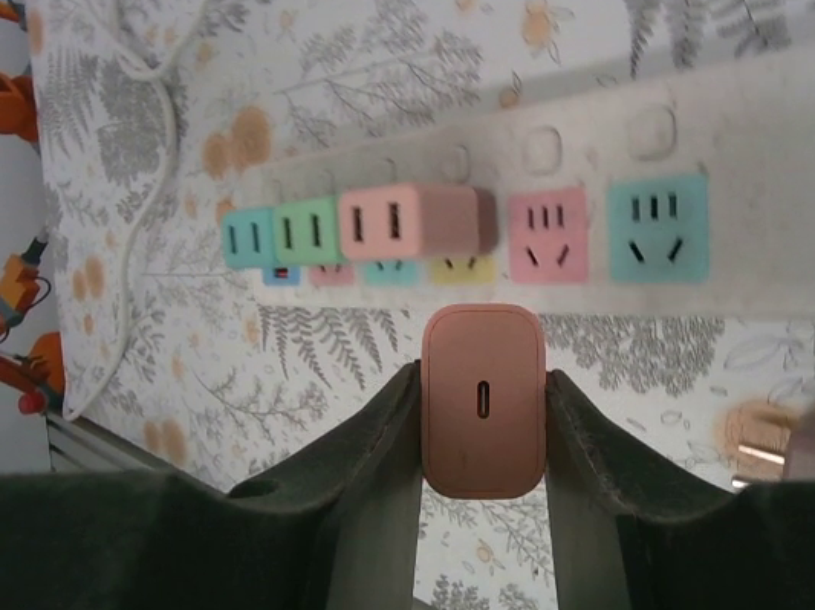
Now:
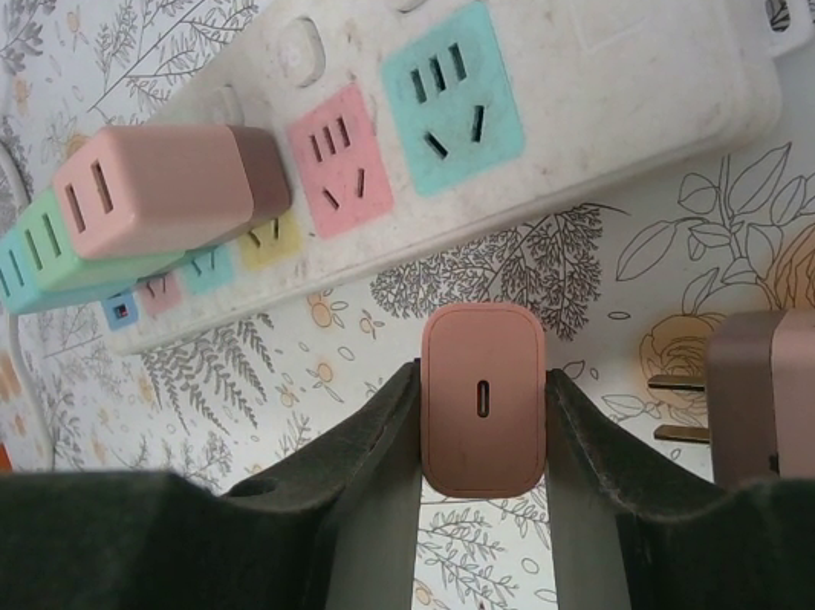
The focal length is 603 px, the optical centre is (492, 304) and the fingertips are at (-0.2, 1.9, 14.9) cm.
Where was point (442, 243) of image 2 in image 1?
[617, 316]
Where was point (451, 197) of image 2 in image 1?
[638, 290]
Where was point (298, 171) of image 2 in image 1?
[508, 229]
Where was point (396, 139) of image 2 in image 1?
[605, 237]
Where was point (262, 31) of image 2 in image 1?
[510, 123]
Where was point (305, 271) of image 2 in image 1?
[489, 299]
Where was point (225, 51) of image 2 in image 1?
[454, 111]
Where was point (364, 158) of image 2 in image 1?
[572, 240]
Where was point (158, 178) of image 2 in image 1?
[435, 224]
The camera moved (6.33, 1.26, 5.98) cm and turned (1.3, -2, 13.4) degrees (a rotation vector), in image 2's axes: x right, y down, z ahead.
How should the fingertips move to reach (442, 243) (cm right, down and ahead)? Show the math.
Same point in image 1: (617, 316)
Lens distortion: small
With the camera's turn undone = (617, 316) rotated by (-1.3, 2, -13.4) degrees = (640, 298)
Shift in x = 640 − 442 = 198 px
Pixels from centre = 640 − 492 = 148 px
Depth = (focal length × move right − pixels from centre × move ahead) ÷ shift = (603 × 6.33 − 148 × 5.98) ÷ 198 = (3816.99 − 885.04) ÷ 198 = 2931.95 ÷ 198 = 14.8 cm
Right of the camera = (x − centre x) × depth ÷ focal length = (442 − 492) × 14.8 ÷ 603 = -1.2 cm
Down from the camera = (y − centre y) × depth ÷ focal length = (243 − 304) × 14.8 ÷ 603 = -1.5 cm
Offset = (right, down, depth) − fingertips = (-1.2, -1.5, 14.8) − (-0.2, 1.9, 14.9) = (-1.0, -3.4, -0.1) cm
If I closed now, would that point be between the fingertips? no
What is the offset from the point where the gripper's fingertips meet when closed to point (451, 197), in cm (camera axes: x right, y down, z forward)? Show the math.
Same point in image 1: (638, 290)
Lens distortion: small
With the camera's turn undone = (638, 290) rotated by (-1.3, 2, -13.4) degrees = (654, 267)
Shift in x = 654 − 451 = 203 px
Pixels from centre = 654 − 492 = 162 px
Depth = (focal length × move right − pixels from centre × move ahead) ÷ shift = (603 × 6.33 − 162 × 5.98) ÷ 203 = (3816.99 − 968.76) ÷ 203 = 2848.23 ÷ 203 = 14.0 cm
Right of the camera = (x − centre x) × depth ÷ focal length = (451 − 492) × 14.0 ÷ 603 = -1.0 cm
Down from the camera = (y − centre y) × depth ÷ focal length = (197 − 304) × 14.0 ÷ 603 = -2.5 cm
Offset = (right, down, depth) − fingertips = (-1.0, -2.5, 14.0) − (-0.2, 1.9, 14.9) = (-0.8, -4.4, -0.9) cm
If I closed now, would that point be between the fingertips? no
